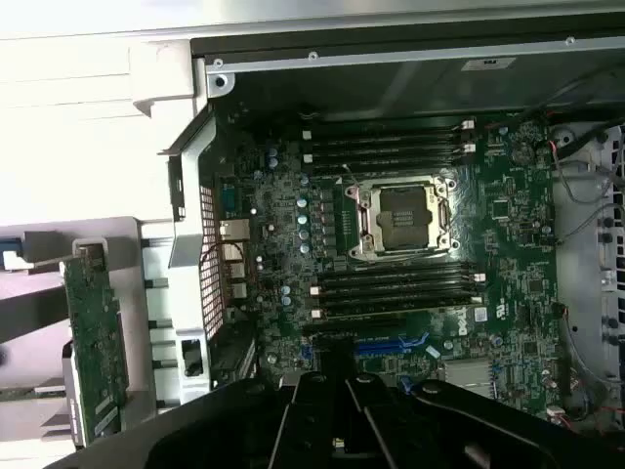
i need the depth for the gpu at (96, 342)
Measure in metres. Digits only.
0.31

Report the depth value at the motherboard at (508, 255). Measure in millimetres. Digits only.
356

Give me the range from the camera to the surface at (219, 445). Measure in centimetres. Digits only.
9

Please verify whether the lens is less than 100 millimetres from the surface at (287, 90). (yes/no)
No

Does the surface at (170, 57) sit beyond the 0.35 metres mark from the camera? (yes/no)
No

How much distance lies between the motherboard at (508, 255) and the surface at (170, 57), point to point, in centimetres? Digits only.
32

